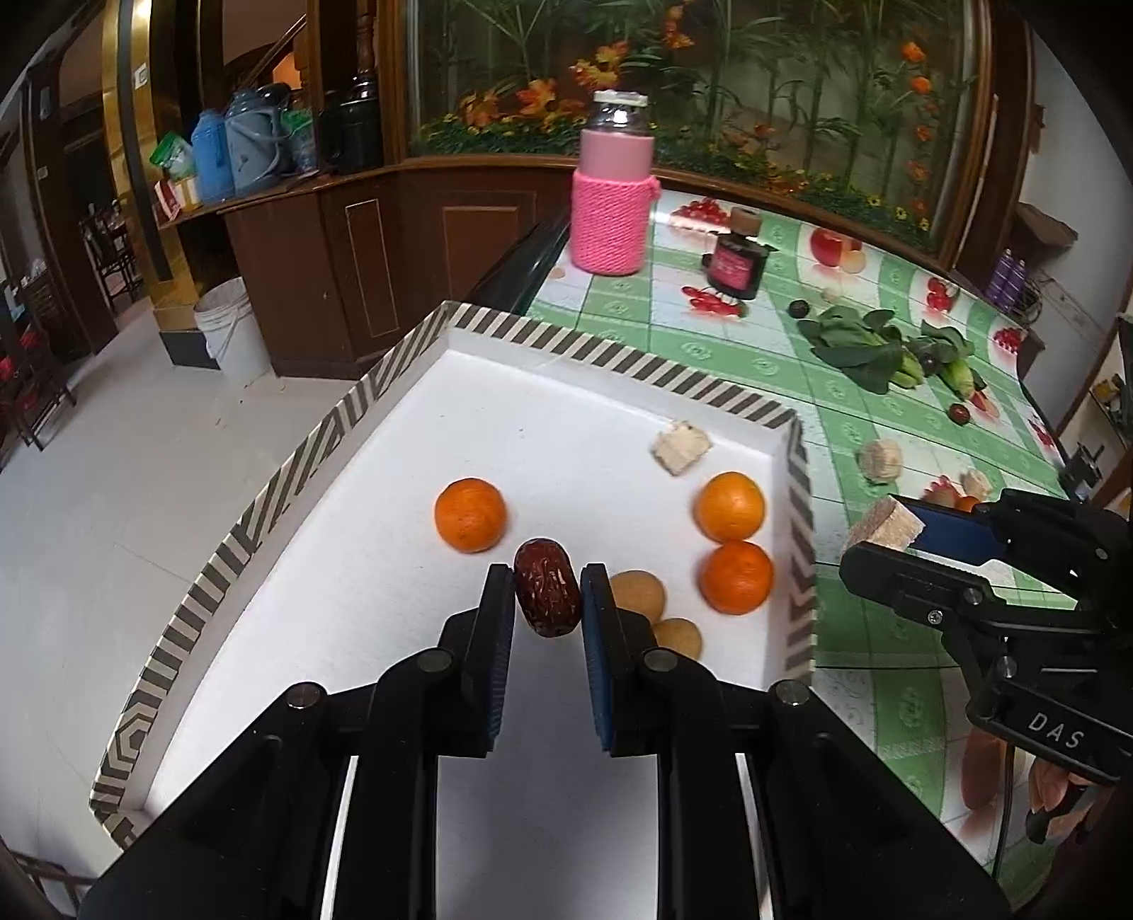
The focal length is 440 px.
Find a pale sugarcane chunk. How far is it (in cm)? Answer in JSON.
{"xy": [681, 447], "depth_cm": 21.1}
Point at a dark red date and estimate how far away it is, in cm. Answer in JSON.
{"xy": [547, 596], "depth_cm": 11.0}
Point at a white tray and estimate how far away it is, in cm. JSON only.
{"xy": [566, 340], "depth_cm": 24.2}
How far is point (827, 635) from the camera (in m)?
0.168
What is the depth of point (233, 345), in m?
1.307
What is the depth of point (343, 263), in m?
1.125
